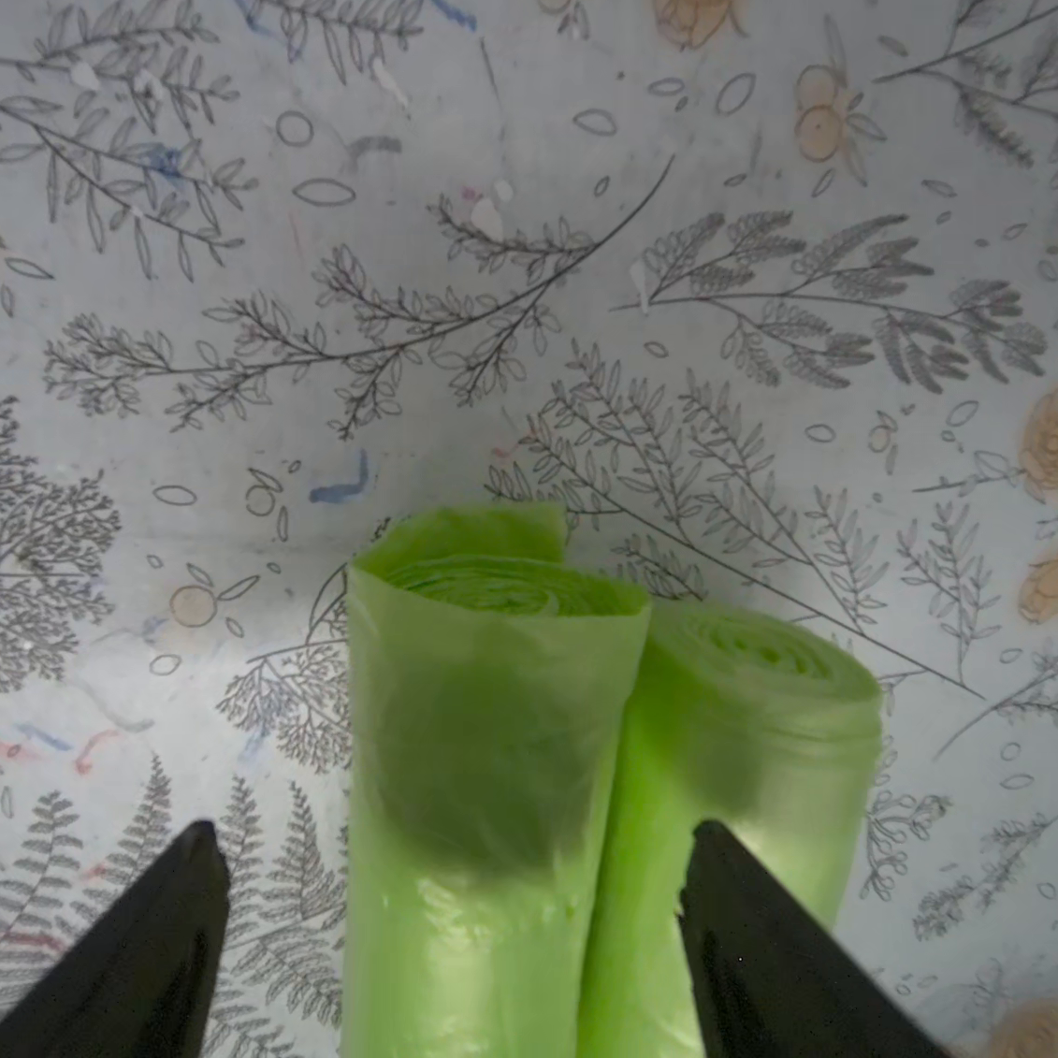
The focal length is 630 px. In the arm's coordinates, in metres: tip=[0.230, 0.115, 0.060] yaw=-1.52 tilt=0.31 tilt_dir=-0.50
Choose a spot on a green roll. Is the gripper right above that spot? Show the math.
Green roll: at (497, 646)
Going straight down, the gripper lands at: (453, 833)
Offset right in the picture ≈ 0.006 m
Offset up in the picture ≈ 0.029 m
Picture right, in the arm's axes = (cos(yaw), sin(yaw)) = (cos(-1.52), sin(-1.52)) = (0.051, -0.999)
Picture up, in the arm's axes = (-sin(yaw), cos(yaw)) = (0.999, 0.051)
Move = offset right × picture right + offset up × picture up = 0.006 × (0.051, -0.999) + 0.029 × (0.999, 0.051) = (0.029, -0.005) m
New position = tip + move = (0.230, 0.115) + (0.029, -0.005) = (0.259, 0.110) m
Length of the move = √(0.029² + (-0.005)²) = 0.029 m
Lined up (within 0.02 m)? 0.029 ≥ 0.02, so no
